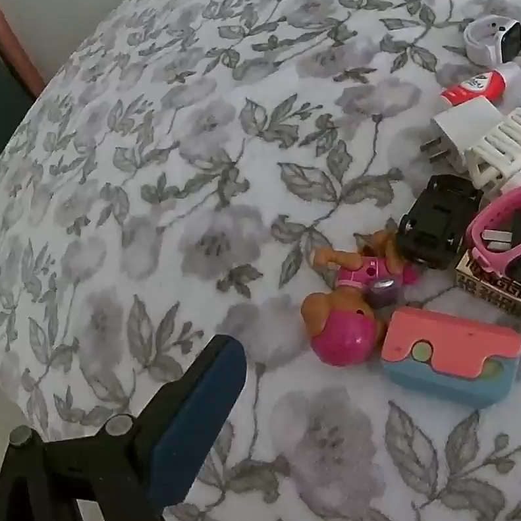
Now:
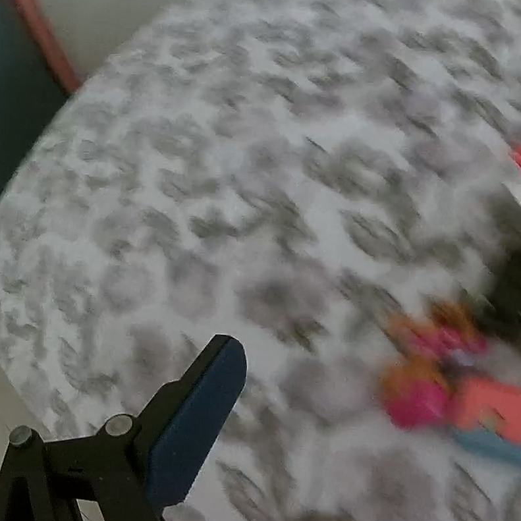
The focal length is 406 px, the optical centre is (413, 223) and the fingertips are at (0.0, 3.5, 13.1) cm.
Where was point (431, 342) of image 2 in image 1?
[354, 273]
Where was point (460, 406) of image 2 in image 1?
[387, 337]
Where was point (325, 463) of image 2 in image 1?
[262, 409]
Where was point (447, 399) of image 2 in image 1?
[378, 333]
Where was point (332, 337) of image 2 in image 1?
[267, 281]
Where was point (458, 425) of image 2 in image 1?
[387, 358]
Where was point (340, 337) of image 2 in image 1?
[274, 280]
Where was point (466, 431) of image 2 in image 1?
[395, 364]
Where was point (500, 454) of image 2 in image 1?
[439, 391]
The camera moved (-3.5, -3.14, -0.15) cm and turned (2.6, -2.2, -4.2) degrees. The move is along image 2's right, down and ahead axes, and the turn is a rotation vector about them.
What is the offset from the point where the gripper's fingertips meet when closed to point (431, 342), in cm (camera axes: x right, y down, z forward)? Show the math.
Match in image 1: (354, 273)
Lens distortion: small
Corrected for the turn = (354, 273) rotated by (-2.6, 2.2, 4.2) degrees = (365, 288)
Parallax in x = 365 - 431 = -66 px
Pixels from centre = 365 - 413 = -48 px
Depth = (focal length * move right - pixels from centre * move ahead) / parallax = (406 * (-3.5) - (-48) * (-0.15)) / (-66) = (-1421 - 7.2) / (-66) = -1428.2 / (-66) = 21.6 cm
Right of the camera ≈ 1.0 cm
Down from the camera ≈ 6.6 cm
From the fingertips = (right, down, depth) - fingertips = (1.0, 6.6, 21.6) - (0.0, 3.5, 13.1) = (1.0, 3.1, 8.5) cm
Between the fingers? no
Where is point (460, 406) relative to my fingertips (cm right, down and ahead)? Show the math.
Match in image 1: (387, 337)
Lens distortion: large, but it mostly cancels out here
Corrected for the turn = (387, 337) rotated by (-2.6, 2.2, 4.2) degrees = (393, 355)
Parallax in x = 393 - 460 = -67 px
Pixels from centre = 393 - 413 = -20 px
Depth = (focal length * move right - pixels from centre * move ahead) / parallax = (406 * (-3.5) - (-20) * (-0.15)) / (-67) = (-1421 - 3) / (-67) = -1424 / (-67) = 21.3 cm
Right of the camera ≈ 2.6 cm
Down from the camera ≈ 10.3 cm
From the fingertips = (right, down, depth) - fingertips = (2.6, 10.3, 21.3) - (0.0, 3.5, 13.1) = (2.6, 6.8, 8.2) cm
Between the fingers? no
